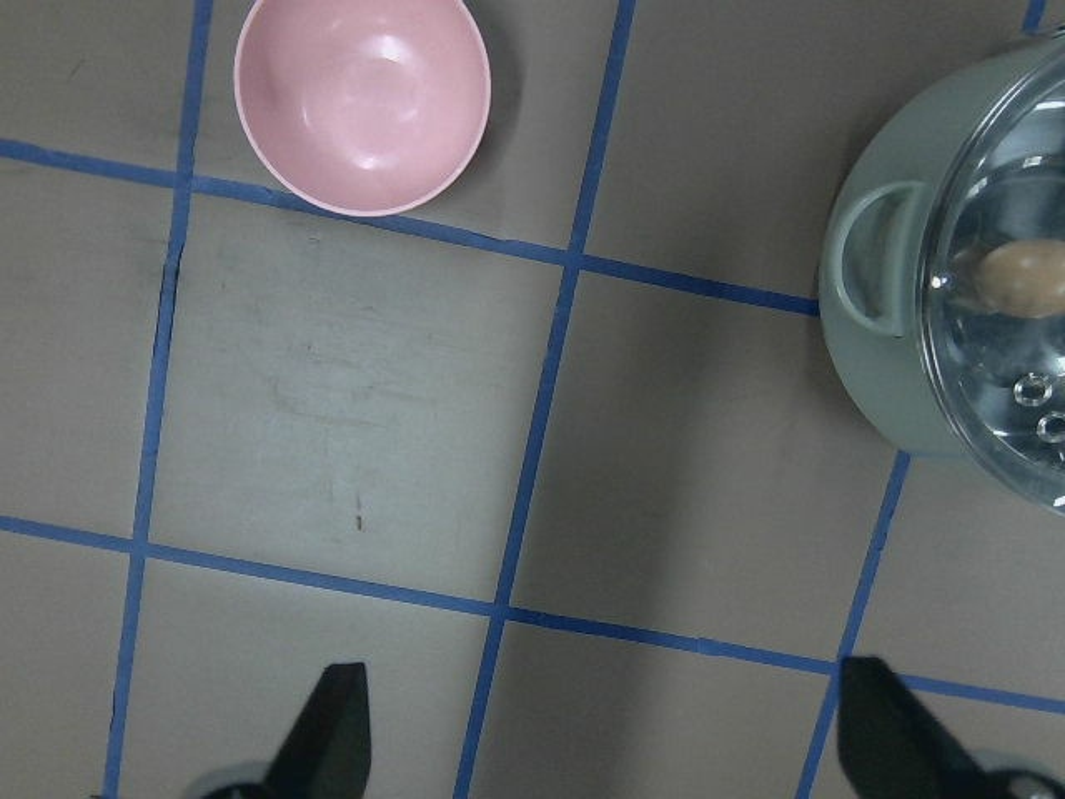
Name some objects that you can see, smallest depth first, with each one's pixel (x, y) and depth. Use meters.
glass pot lid: [992, 290], 0.429 m
pink bowl: [356, 107], 0.453 m

